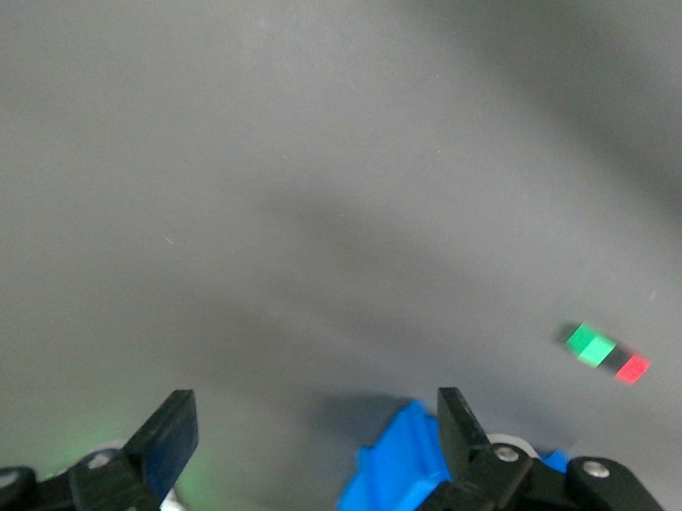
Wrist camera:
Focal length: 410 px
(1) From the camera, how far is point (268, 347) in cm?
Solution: 57.0
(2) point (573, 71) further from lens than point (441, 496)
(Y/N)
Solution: Y.
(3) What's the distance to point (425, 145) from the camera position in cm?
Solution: 46.9
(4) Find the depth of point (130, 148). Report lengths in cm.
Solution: 45.8
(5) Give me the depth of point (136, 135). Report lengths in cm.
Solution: 45.3
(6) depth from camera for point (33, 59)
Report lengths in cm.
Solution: 41.9
